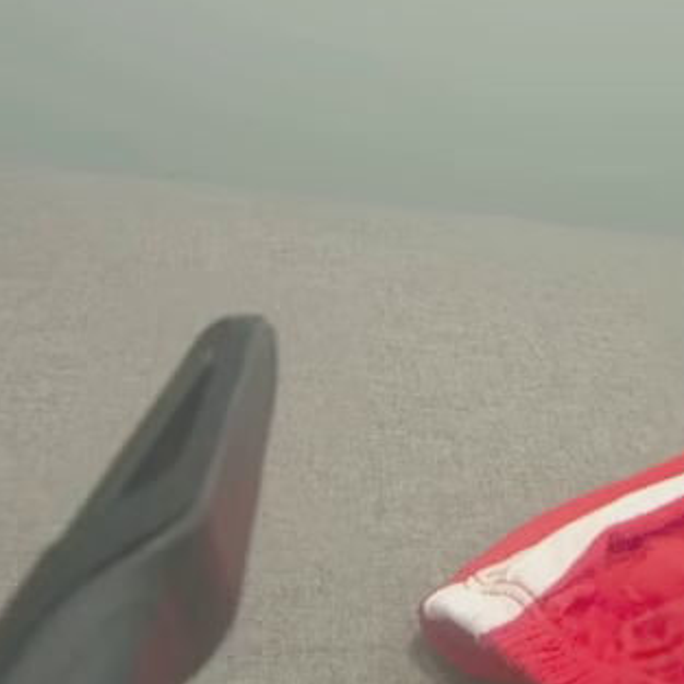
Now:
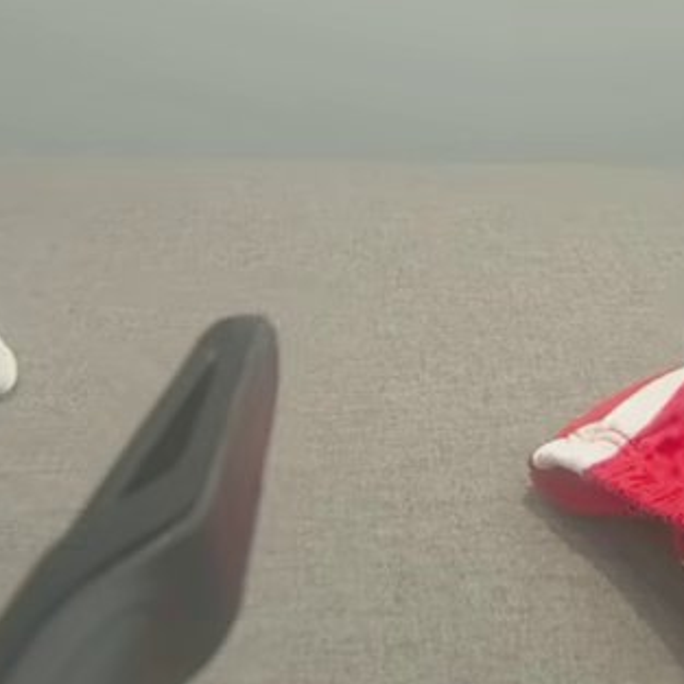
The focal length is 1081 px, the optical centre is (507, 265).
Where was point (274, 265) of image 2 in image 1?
[155, 321]
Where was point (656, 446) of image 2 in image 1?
[566, 607]
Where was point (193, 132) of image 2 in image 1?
[93, 130]
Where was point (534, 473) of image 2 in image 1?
[423, 620]
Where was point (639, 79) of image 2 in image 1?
[571, 121]
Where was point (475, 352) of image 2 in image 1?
[371, 452]
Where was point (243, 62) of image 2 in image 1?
[155, 61]
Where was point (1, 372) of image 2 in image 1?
out of view
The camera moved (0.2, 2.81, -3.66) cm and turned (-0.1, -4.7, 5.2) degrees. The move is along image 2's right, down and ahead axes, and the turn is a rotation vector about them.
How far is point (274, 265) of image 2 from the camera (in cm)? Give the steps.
Same point in image 1: (155, 321)
Lens distortion: small
Corrected for the turn = (155, 321) rotated by (0.1, 4.7, -5.2) degrees = (257, 345)
Shift in y = 345 - 265 = 80 px
Pixels from centre = 345 - 265 = 80 px
Depth = (focal length · move down - pixels from centre · move ahead) / shift = (1081 · 2.81 - 80 · (-3.66)) / 80 = (3037.61 - (-292.8)) / 80 = 3330.41 / 80 = 41.6 cm
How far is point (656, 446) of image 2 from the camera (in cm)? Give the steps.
Same point in image 1: (566, 607)
Lens distortion: small
Corrected for the turn = (566, 607) rotated by (0.1, 4.7, -5.2) degrees = (686, 597)
Shift in y = 597 - 446 = 151 px
Pixels from centre = 597 - 265 = 332 px
Depth = (focal length · move down - pixels from centre · move ahead) / shift = (1081 · 2.81 - 332 · (-3.66)) / 151 = (3037.61 - (-1215.12)) / 151 = 4252.73 / 151 = 28.2 cm
